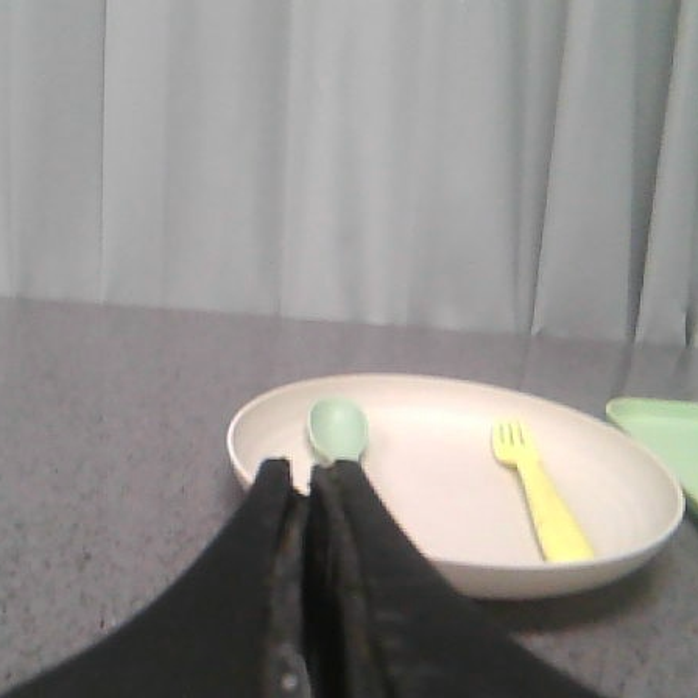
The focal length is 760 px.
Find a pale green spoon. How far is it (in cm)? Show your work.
Position in the image: (338, 429)
Edge pixels: (309, 434), (366, 426)
Size in the image = √((366 - 309)² + (434 - 426)²) = 58 px
Physical size ≈ 3.5 cm
Distance from the camera = focal length × physical size / size in the image = 760 × 3.5 / 58 = 45.9 cm
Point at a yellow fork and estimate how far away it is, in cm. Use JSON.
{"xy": [539, 496], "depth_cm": 38.7}
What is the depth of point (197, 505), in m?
0.379
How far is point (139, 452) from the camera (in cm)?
43.4
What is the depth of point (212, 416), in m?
0.501
